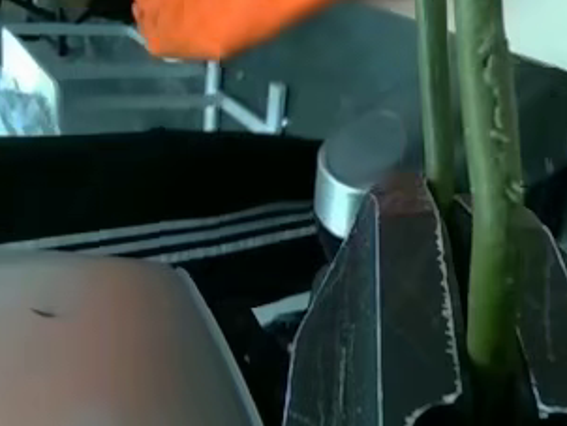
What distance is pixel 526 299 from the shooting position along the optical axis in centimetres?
6.5

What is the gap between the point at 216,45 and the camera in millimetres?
319

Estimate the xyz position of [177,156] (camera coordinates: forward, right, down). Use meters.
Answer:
(0.925, -0.124, -0.070)

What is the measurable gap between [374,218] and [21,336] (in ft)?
0.82

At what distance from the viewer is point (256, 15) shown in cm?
26.9

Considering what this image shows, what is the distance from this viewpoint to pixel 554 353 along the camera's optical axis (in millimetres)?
60

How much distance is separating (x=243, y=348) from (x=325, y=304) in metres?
0.28

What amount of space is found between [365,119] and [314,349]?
0.44m

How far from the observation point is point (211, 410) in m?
0.30

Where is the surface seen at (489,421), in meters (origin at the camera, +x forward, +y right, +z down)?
(0.061, 0.017, 0.017)

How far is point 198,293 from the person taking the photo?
1.160 ft

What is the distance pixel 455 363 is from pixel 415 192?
1.00 inches

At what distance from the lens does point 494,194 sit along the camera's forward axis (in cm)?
6.2

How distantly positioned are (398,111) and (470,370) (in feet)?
1.40

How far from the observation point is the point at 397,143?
463mm

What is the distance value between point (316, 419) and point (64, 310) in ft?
0.88

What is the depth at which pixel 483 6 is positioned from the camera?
0.189 ft

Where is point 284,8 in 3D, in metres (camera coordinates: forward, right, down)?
(0.245, 0.001, -0.068)
